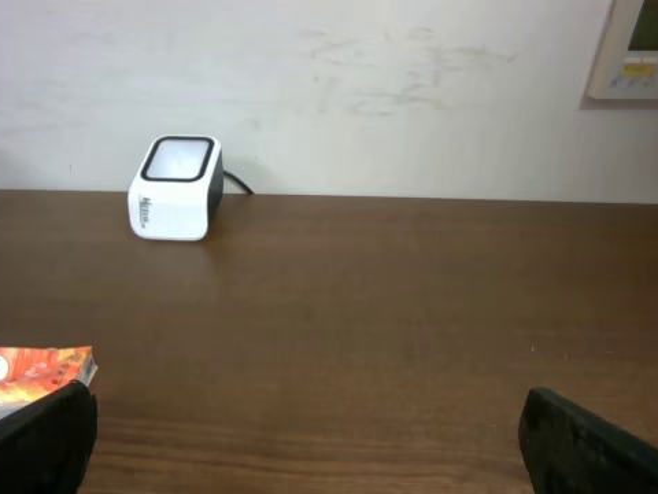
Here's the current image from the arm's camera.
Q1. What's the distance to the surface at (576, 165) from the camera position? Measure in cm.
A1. 61.9cm

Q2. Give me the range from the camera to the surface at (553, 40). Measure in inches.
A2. 21.2in

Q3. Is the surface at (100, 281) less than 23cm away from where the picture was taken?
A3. nope

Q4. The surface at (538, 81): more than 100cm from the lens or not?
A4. nope

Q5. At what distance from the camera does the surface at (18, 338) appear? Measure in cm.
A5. 35.0cm

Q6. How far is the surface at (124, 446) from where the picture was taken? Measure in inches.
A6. 10.6in

